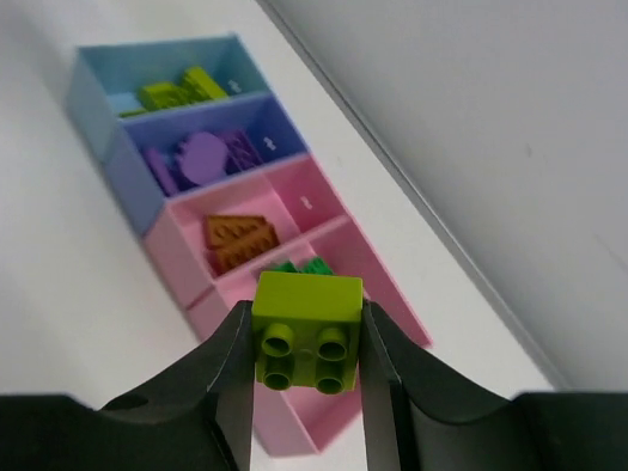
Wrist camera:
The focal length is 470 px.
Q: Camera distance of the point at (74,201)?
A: 0.397 meters
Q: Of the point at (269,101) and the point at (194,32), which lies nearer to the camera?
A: the point at (269,101)
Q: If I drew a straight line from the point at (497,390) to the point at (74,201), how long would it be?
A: 0.517 meters
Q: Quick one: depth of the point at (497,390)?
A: 0.579 meters
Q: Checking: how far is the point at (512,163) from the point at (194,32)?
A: 0.430 meters
